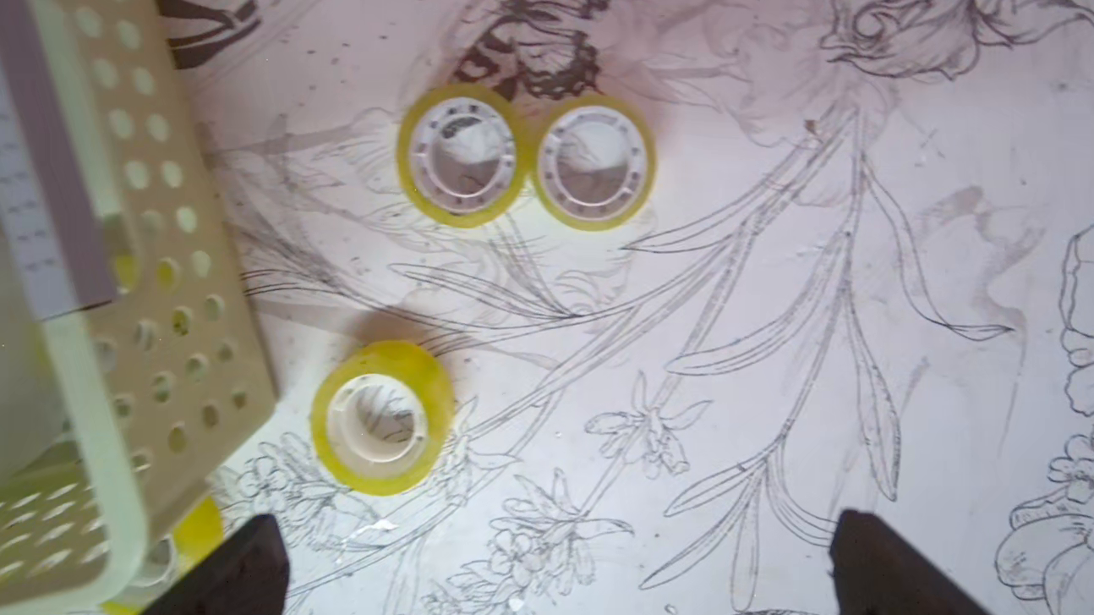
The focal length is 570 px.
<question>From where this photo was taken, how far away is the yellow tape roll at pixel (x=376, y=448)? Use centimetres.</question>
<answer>about 21.2 centimetres</answer>
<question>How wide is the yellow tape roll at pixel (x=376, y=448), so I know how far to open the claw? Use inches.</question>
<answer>about 1.8 inches</answer>
